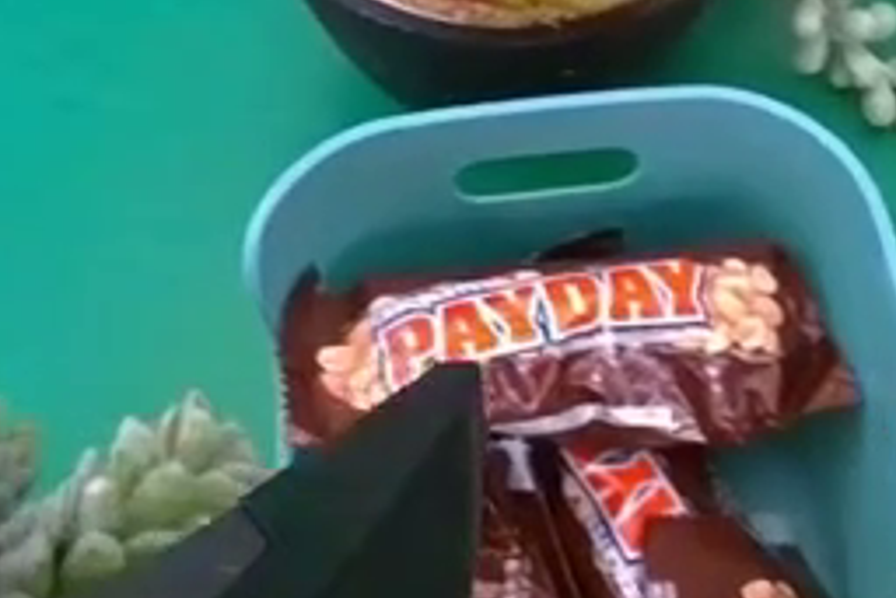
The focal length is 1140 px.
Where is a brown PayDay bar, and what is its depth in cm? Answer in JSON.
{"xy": [652, 347], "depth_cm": 18.8}
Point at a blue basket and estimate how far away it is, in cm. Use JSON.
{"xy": [743, 173], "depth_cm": 20.5}
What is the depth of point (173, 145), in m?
0.26
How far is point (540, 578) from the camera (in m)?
0.19
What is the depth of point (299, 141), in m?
0.26
